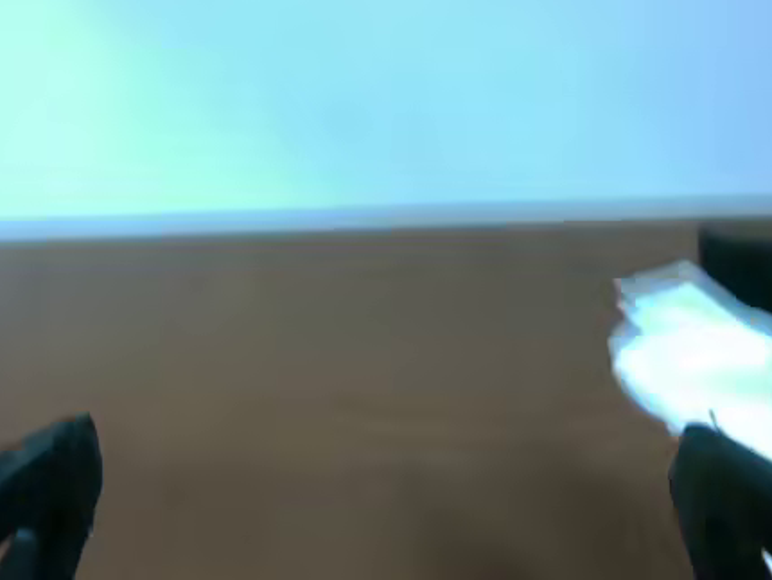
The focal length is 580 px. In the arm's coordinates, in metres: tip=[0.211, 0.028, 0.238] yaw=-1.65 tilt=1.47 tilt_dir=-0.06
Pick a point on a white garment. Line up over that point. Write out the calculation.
White garment: pixel (699, 356)
Going straight down, the gripper lands: below the picture
Error right in the picture ~ 0.197 m
Error up in the picture ~ 0.273 m
Picture right, in the arm's axes = (cos(yaw), sin(yaw)) = (cos(-1.65), sin(-1.65)) = (-0.079, -0.997)
Picture up, in the arm's axes = (-sin(yaw), cos(yaw)) = (0.997, -0.079)
Move = error right * picture right + error up * picture up = 0.197 * (-0.079, -0.997) + 0.273 * (0.997, -0.079) = (0.257, -0.218) m
New position = tip + move = (0.211, 0.028) + (0.257, -0.218) = (0.468, -0.190) m
Distance to move = sqrt(0.257**2 + (-0.218)**2) = 0.337 m
Already lined up (within 0.02 m)? 0.337 >= 0.02, so no
